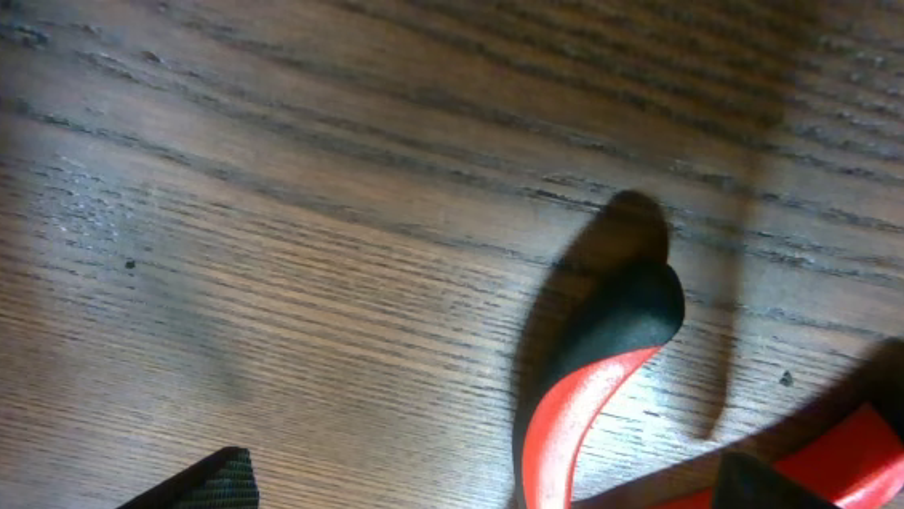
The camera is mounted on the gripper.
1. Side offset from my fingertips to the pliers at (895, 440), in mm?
67mm right
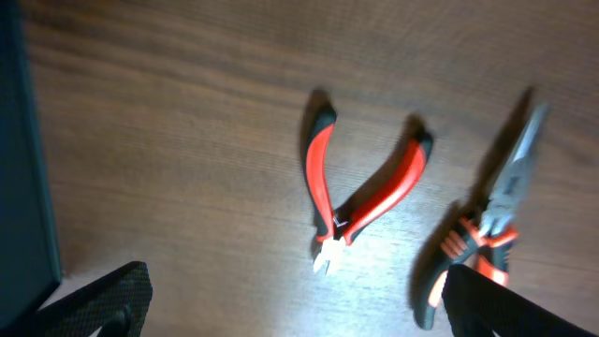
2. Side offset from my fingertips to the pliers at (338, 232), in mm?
25mm right
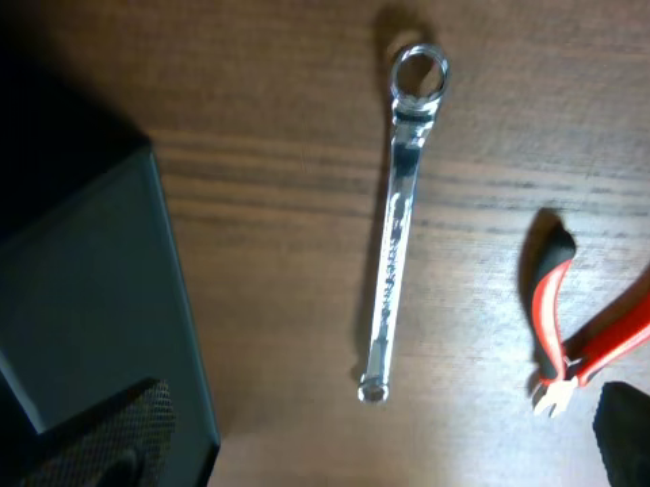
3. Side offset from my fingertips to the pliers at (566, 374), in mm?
85mm right
